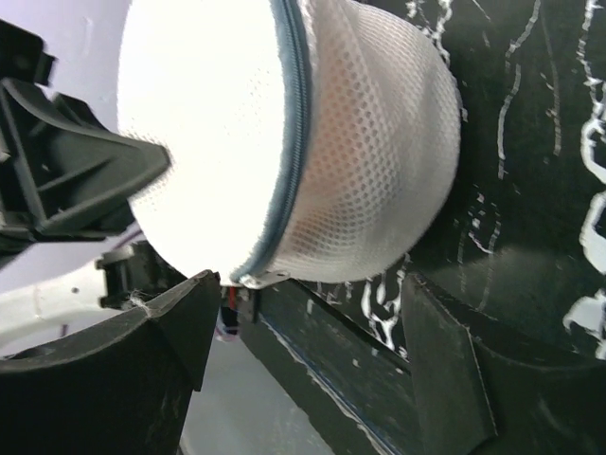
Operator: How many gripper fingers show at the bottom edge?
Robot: Two.
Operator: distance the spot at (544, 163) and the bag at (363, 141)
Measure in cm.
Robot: approximately 8.9 cm
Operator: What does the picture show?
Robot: A white mesh bag with a blue-grey zipper is near two dark gripper fingers, above a black surface with white marble-like veins.
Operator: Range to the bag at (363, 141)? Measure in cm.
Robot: approximately 16.2 cm
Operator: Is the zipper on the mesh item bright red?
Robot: No, it's blue-grey.
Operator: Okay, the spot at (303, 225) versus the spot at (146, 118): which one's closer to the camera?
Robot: the spot at (303, 225)
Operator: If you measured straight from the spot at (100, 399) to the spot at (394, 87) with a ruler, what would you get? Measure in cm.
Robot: approximately 15.0 cm
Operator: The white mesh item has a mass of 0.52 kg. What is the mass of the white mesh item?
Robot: 0.52 kg.
